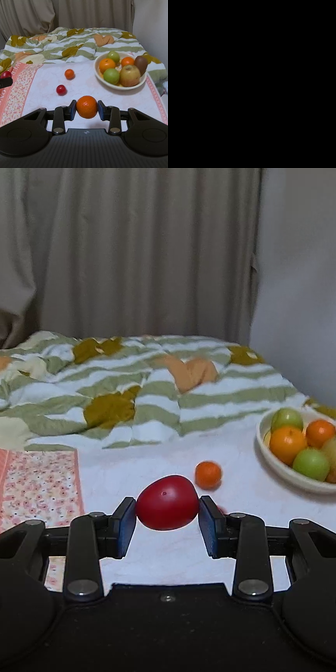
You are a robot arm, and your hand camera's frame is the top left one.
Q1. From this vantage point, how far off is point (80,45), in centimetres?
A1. around 86.2 centimetres

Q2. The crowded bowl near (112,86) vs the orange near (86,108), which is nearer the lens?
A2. the orange

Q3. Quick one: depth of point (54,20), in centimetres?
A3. around 113.9 centimetres

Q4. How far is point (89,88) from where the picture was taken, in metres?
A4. around 0.319 metres

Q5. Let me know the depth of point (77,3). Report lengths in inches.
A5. around 38.7 inches

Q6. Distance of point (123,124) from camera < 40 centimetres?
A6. yes

